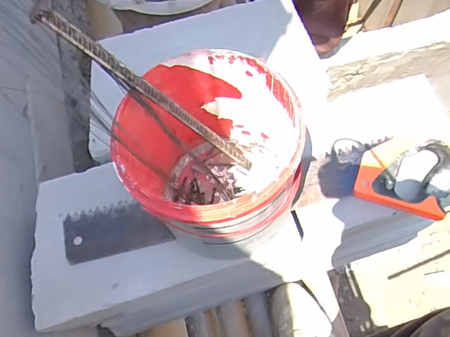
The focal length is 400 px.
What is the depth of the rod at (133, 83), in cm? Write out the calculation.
Edge pixels: (34, 4), (245, 168)
True size ≈ 28.5 cm
Apparent size = √((245 - 34)² + (168 - 4)²) = 267 px
Depth = focal length · true size / apparent size = 400 · 28.5 / 267 = 42.7 cm
